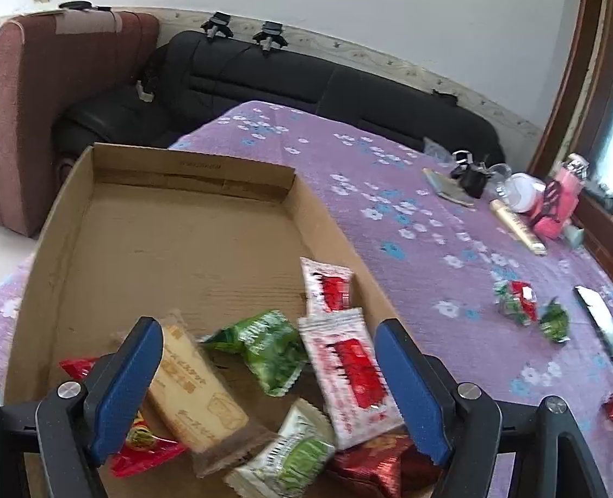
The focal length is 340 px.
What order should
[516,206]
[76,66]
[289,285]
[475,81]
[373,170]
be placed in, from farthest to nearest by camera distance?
[475,81] > [76,66] > [516,206] > [373,170] > [289,285]

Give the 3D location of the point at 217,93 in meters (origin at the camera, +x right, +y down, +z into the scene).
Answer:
(-0.398, -0.717, 1.383)

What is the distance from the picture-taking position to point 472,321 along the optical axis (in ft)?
0.94

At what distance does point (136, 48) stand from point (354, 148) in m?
1.35

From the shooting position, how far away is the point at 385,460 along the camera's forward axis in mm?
122

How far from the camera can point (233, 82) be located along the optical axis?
1370 mm

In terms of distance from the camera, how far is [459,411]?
0.231 feet

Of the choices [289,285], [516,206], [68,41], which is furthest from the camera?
[68,41]

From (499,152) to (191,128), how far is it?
1593 mm

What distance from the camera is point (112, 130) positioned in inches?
39.99

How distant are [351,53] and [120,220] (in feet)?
5.49

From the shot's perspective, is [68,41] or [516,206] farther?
[68,41]

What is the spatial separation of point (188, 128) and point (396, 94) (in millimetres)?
1012

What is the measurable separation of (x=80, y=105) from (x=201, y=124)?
564mm

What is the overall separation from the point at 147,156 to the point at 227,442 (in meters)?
0.24

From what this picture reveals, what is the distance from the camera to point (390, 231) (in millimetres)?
378

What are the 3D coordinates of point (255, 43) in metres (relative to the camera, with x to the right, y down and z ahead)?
(-0.223, -0.995, 1.387)

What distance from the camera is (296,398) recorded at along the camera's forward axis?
0.556 feet

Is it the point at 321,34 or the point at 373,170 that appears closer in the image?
the point at 373,170

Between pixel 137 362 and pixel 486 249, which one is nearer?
pixel 137 362

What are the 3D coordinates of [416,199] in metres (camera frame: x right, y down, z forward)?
(0.169, -0.074, 0.487)

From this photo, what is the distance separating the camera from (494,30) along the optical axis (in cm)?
136.7

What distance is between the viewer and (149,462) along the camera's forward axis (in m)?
0.10
